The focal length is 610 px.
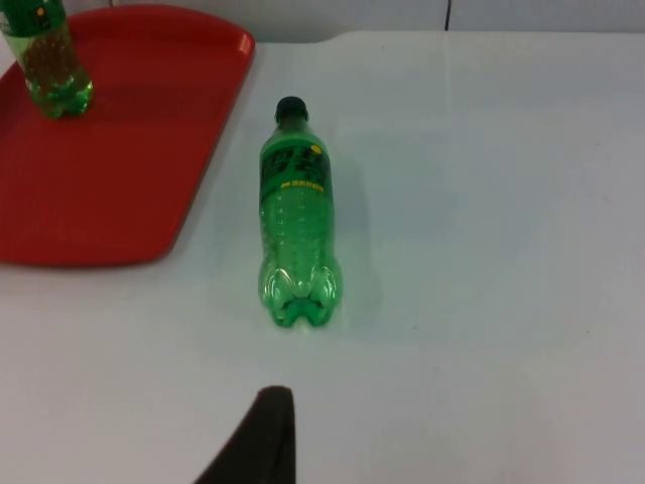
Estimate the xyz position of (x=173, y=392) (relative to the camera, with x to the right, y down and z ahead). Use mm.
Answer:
(-103, 93, 430)

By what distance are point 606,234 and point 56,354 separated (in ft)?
1.456

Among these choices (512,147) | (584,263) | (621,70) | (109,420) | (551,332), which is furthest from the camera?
(621,70)

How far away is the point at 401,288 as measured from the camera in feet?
1.590

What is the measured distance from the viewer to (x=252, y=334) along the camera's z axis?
460 millimetres

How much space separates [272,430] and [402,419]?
33.5 cm

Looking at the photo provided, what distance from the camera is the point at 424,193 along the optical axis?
1.818 ft

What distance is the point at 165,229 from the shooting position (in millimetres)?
527

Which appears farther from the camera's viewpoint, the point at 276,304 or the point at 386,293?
the point at 386,293

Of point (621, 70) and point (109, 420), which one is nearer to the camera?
point (109, 420)

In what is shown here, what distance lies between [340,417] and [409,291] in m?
0.120

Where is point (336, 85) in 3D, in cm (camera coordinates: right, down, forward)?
(1.6, -18.9, 66.5)

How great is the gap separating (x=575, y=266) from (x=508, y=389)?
13.1cm

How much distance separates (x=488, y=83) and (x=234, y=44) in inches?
11.24

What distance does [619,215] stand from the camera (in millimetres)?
530

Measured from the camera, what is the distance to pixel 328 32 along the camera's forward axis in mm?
737

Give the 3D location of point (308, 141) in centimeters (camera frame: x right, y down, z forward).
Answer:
(-1.1, -10.0, 51.8)

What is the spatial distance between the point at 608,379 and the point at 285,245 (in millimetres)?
245

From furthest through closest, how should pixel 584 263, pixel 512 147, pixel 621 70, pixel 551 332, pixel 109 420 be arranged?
1. pixel 621 70
2. pixel 512 147
3. pixel 584 263
4. pixel 551 332
5. pixel 109 420

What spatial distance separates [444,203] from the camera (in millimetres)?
545

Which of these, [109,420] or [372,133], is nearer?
[109,420]

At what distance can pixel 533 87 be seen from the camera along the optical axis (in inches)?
25.67

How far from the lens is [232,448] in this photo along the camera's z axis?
0.089 metres
